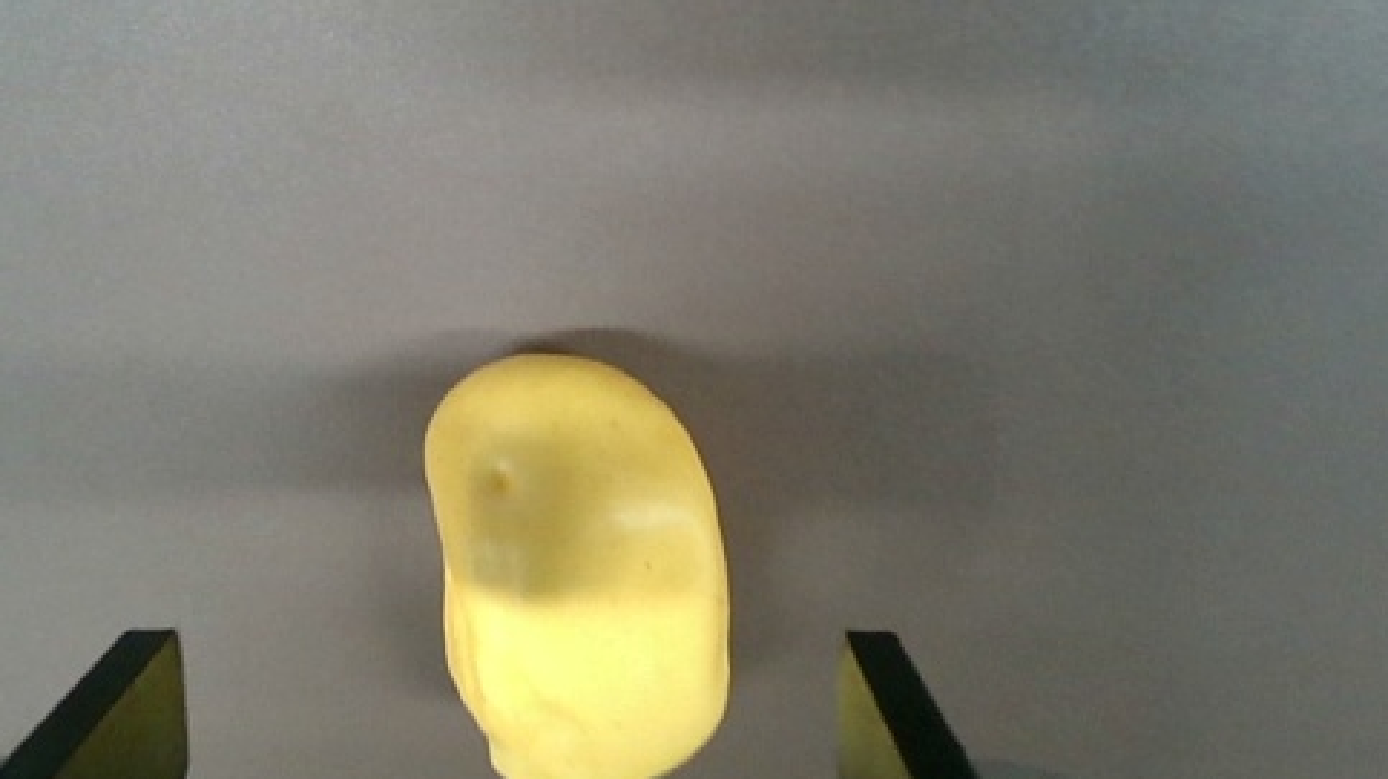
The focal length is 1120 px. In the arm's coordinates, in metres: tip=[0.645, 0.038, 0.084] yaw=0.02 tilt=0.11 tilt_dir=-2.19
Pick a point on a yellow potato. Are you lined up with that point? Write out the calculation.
Yellow potato: pixel (579, 527)
Spot straight below the gripper: (532, 622)
Offset right in the picture ~ 0.008 m
Offset up in the picture ~ 0.017 m
Picture right, in the arm's axes = (cos(yaw), sin(yaw)) = (cos(0.02), sin(0.02)) = (1.000, 0.020)
Picture up, in the arm's axes = (-sin(yaw), cos(yaw)) = (-0.020, 1.000)
Move = offset right * picture right + offset up * picture up = 0.008 * (1.000, 0.020) + 0.017 * (-0.020, 1.000) = (0.008, 0.017) m
Goal = tip + move = (0.645, 0.038) + (0.008, 0.017) = (0.653, 0.055) m
Length of the move = sqrt(0.008**2 + 0.017**2) = 0.019 m
Lined up (within 0.02 m)? 0.019 < 0.02, so yes
